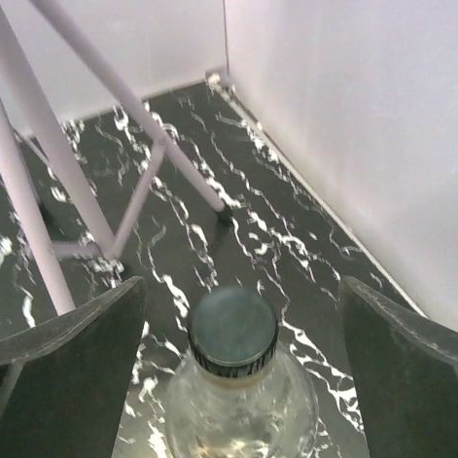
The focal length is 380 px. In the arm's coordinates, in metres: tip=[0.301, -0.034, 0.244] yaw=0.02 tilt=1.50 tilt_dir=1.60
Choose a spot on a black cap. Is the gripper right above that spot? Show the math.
Black cap: at (232, 328)
Where the gripper would land: (249, 416)
Offset right in the image ≈ -0.002 m
Offset up in the image ≈ -0.026 m (measured parallel to the ground, though from here the point appears above the landing spot)
Image right, in the arm's axes = (cos(yaw), sin(yaw)) = (cos(0.02), sin(0.02)) = (1.000, 0.020)
Image up, in the arm's axes = (-sin(yaw), cos(yaw)) = (-0.020, 1.000)
Move = offset right × image right + offset up × image up = -0.002 × (1.000, 0.020) + (-0.026) × (-0.020, 1.000) = (-0.001, -0.026) m
Target = tip + move = (0.301, -0.034) + (-0.001, -0.026) = (0.300, -0.060) m
Length of the move = √((-0.001)² + (-0.026)²) = 0.026 m
Lined up (within 0.02 m)? 0.026 ≥ 0.02, so no
